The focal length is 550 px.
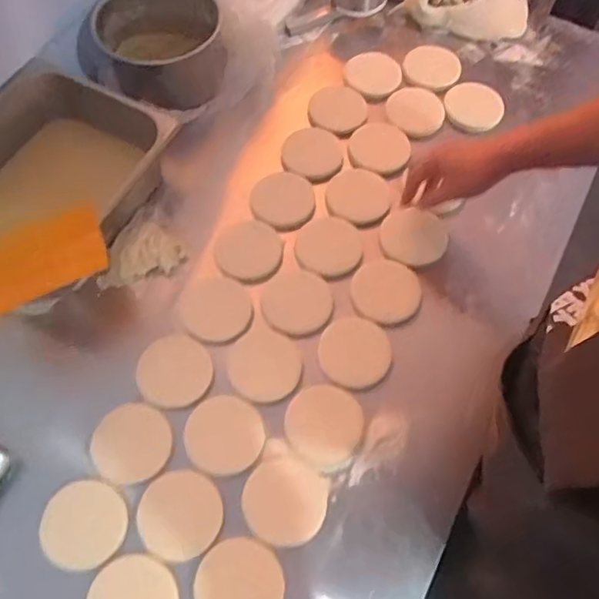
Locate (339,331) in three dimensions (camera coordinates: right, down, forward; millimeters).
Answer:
(54, 43, 733)

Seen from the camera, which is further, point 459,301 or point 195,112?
point 195,112

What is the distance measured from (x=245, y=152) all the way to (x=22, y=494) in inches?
22.53

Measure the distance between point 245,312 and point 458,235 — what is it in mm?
338

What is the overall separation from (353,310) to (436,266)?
0.482 ft

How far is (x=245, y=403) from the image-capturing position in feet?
2.28

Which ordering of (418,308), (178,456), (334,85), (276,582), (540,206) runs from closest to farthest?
(276,582) → (178,456) → (418,308) → (540,206) → (334,85)

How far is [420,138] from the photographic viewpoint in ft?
2.94

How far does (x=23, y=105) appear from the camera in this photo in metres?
0.77

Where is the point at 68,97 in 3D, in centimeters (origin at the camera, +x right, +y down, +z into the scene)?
(-33.7, -29.4, 79.5)

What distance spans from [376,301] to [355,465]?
8.64 inches

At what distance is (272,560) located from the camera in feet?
2.00

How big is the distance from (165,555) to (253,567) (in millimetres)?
99

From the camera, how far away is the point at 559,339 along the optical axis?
41.7 centimetres

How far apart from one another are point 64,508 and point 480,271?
618mm

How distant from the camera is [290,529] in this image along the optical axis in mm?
630

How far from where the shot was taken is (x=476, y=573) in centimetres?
61.8

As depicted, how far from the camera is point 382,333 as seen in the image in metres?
0.74

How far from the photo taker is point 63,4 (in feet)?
3.19

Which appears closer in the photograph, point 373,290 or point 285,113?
point 373,290

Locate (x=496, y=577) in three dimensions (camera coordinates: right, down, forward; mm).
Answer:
(212, 299, 588)

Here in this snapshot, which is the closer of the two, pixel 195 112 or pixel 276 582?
pixel 276 582

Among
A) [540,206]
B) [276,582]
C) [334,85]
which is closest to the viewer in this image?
[276,582]
